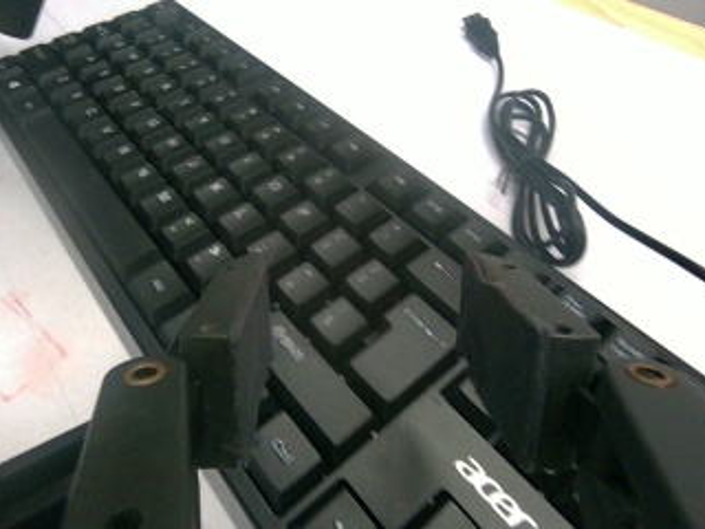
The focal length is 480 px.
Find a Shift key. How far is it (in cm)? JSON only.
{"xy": [324, 406], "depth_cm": 13.5}
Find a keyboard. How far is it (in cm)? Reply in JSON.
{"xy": [199, 168], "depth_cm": 19.9}
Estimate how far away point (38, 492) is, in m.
0.061
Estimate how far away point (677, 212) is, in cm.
21.5
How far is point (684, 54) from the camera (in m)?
0.305
